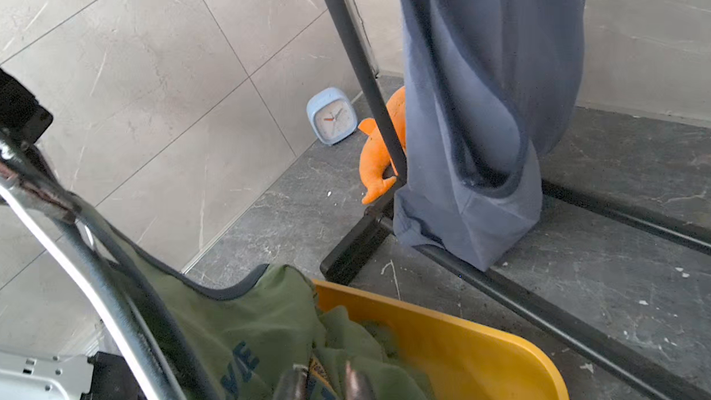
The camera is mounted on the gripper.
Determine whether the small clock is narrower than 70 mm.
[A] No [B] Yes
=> A
